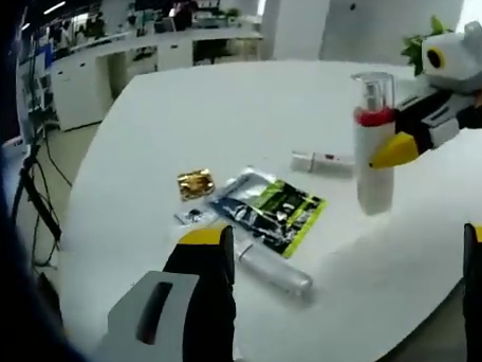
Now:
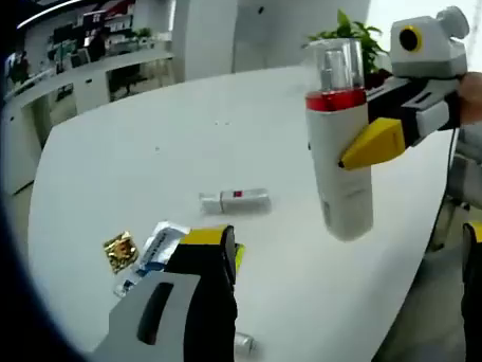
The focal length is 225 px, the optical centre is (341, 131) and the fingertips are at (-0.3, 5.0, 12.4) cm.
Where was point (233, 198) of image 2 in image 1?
[324, 160]
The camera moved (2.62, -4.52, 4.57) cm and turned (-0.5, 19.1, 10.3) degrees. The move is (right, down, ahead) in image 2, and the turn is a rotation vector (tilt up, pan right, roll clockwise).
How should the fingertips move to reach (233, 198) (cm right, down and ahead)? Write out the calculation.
Match in image 1: (324, 160)
Lens distortion: too large to triangulate
Depth by eye ≈ 31.7 cm
Right of the camera ≈ -17.4 cm
Down from the camera ≈ 10.7 cm
From the fingertips = (right, down, depth) - fingertips = (-17.4, 10.7, 31.7) - (-0.3, 5.0, 12.4) = (-17.1, 5.7, 19.3) cm
Between the fingers? no
